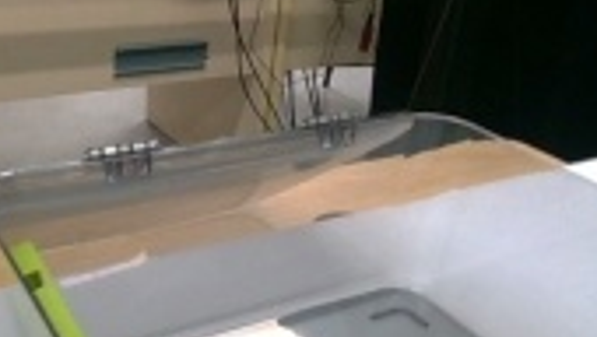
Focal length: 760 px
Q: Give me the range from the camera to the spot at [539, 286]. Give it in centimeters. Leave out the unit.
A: 34.8
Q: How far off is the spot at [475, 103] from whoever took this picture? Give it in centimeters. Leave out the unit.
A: 167.0
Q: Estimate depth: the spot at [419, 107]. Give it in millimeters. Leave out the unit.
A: 1647
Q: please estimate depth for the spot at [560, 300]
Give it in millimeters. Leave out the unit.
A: 340
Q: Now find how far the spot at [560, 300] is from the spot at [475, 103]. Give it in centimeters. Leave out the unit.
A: 136.8
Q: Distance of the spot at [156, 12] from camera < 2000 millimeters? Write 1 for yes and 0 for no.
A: 1
